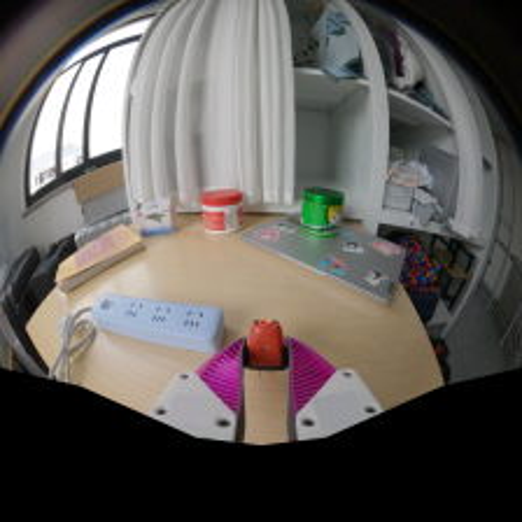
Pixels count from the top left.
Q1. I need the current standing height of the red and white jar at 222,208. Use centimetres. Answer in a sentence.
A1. Its top is 8.8 cm up.

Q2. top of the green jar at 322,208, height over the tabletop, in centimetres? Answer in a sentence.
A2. Its top is 10.1 cm up.

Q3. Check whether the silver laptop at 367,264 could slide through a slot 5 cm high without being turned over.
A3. Yes.

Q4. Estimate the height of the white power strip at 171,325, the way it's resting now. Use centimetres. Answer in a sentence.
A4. It's 3.4 cm tall.

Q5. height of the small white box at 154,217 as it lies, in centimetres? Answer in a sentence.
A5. It stands 7.8 cm high.

